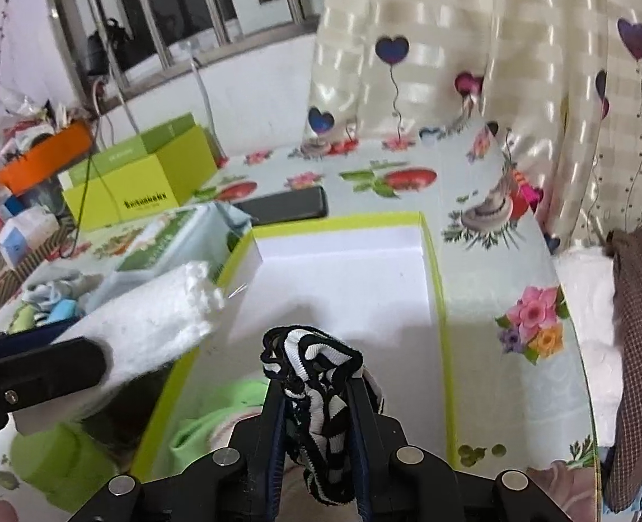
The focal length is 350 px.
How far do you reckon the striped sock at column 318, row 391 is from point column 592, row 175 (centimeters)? approx. 55.0 centimeters
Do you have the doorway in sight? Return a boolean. false
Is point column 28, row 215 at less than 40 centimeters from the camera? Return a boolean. false
